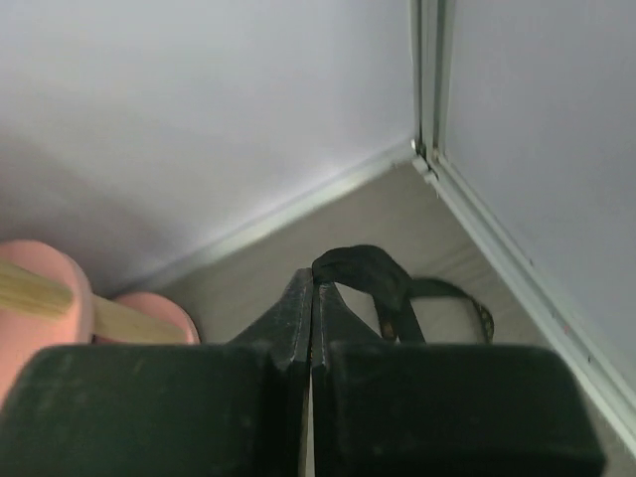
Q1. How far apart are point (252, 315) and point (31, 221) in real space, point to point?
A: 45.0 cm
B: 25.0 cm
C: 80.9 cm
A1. B

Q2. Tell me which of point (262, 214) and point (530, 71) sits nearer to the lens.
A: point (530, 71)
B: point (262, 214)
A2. A

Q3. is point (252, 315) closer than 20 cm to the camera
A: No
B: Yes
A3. A

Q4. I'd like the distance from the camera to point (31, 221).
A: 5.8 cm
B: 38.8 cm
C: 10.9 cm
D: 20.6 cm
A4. B

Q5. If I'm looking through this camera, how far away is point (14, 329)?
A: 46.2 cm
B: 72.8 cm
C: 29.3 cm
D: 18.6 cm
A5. C

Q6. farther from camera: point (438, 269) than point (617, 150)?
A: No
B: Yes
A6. B

